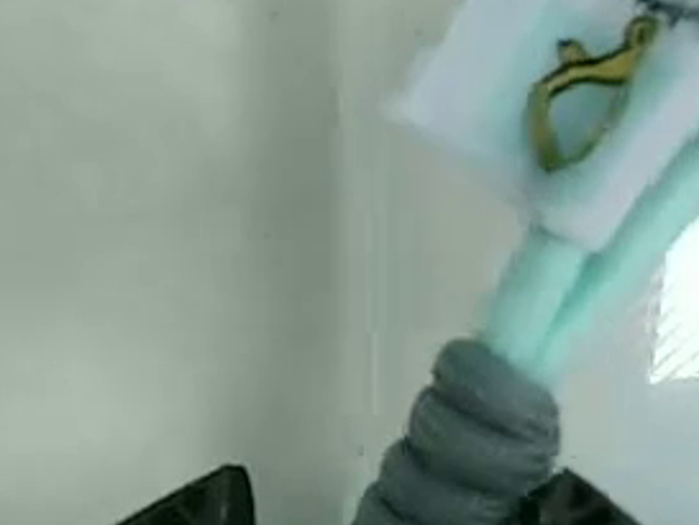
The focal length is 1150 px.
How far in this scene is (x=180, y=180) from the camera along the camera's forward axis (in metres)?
0.17

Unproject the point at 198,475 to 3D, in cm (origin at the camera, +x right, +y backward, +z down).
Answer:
(-2.4, -18.2, 3.4)

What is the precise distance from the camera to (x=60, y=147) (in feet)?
0.56

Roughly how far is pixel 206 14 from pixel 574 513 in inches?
3.41

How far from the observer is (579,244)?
0.12 m

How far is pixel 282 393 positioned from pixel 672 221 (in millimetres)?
73

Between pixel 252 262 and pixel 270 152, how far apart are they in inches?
0.66

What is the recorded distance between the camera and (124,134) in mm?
168

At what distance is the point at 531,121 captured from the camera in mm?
128

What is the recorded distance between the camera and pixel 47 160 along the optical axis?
17.0 cm

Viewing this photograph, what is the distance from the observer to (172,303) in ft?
0.57

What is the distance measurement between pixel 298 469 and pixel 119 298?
3.9 centimetres

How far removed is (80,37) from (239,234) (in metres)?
0.04

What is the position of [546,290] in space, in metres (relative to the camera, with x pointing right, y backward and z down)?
(0.021, -0.123, 0.003)

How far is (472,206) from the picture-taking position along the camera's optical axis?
16.8cm

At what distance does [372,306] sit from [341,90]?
3.2cm

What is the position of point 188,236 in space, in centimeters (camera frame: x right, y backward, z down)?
(-2.4, -17.2, -0.4)

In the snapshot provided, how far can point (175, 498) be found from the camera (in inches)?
4.91
